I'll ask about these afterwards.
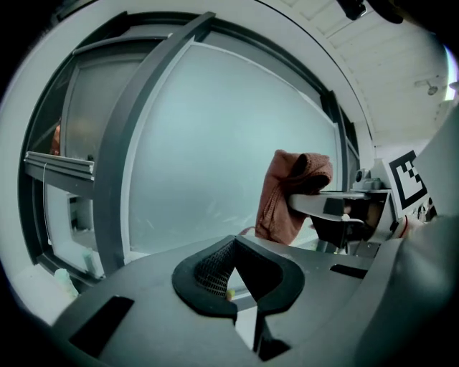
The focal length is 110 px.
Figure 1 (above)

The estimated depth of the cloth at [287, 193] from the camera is 5.6 inches.
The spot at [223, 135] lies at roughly 18.0 inches from the camera.
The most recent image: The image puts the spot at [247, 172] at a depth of 19.5 inches.
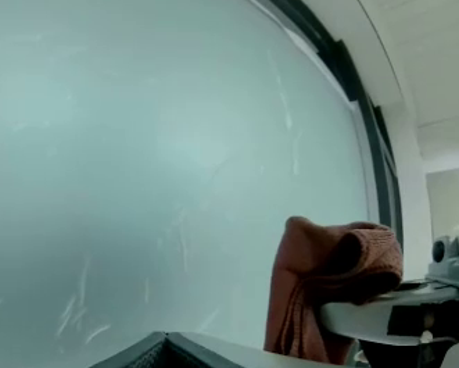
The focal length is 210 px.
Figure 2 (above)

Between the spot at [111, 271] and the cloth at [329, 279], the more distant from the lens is the spot at [111, 271].
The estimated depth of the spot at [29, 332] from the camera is 4.4 inches.
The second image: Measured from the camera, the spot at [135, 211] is 9.4 inches away.
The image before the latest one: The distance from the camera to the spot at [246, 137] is 19.5 inches.
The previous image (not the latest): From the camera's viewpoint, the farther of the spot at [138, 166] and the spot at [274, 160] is the spot at [138, 166].
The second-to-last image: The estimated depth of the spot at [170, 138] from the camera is 15.0 inches.
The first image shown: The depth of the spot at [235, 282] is 20.5 inches.
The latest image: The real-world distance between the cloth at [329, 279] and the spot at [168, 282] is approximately 7.7 inches.
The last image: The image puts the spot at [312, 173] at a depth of 24.3 inches.
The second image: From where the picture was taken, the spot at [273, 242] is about 16.7 inches away.
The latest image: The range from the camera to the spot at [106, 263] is 7.7 inches.
